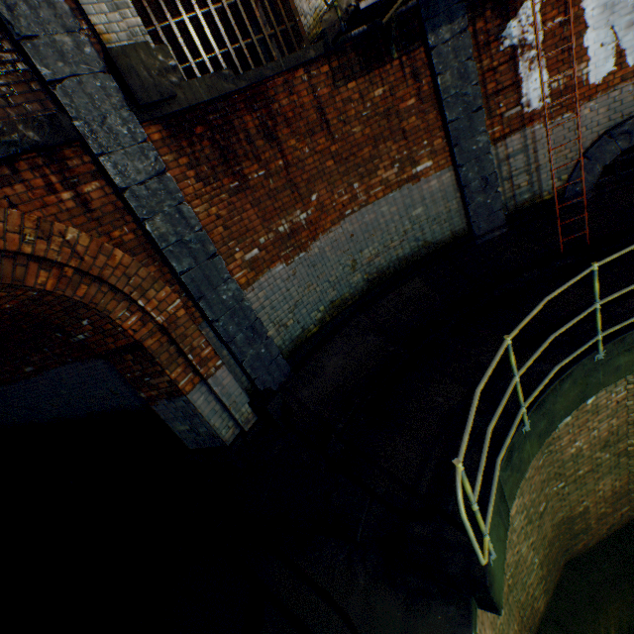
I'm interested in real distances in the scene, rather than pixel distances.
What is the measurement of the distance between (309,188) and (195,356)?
11.1ft

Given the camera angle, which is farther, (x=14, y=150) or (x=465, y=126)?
(x=465, y=126)

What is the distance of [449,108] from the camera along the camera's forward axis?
18.4 feet

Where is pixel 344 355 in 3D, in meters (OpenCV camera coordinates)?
(0.50, 0.69, 5.77)

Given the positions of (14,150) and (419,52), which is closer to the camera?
(14,150)

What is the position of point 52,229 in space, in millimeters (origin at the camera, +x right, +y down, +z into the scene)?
(-2712, -900, 3256)

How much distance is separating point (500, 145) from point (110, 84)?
642 cm

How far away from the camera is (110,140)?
3.64 metres

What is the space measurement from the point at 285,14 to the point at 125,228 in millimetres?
7255

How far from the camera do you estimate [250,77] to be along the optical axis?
4645 millimetres

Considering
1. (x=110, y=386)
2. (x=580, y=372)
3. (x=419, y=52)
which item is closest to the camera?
(x=580, y=372)

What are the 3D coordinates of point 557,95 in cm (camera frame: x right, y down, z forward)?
(430, -396, 567)

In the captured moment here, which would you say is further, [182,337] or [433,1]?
[433,1]

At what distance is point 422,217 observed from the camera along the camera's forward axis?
6473 mm

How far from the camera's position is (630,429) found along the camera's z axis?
17.0ft

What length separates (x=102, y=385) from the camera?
247 inches

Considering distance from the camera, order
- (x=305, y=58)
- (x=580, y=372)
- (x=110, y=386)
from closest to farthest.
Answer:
(x=580, y=372) < (x=305, y=58) < (x=110, y=386)

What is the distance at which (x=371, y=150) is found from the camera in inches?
227

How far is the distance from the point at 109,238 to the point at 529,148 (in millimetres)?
7333

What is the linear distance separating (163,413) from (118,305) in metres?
1.90

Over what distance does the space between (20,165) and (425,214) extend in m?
6.17

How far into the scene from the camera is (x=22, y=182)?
3.21 metres

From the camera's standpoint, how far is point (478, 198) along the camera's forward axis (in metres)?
6.31
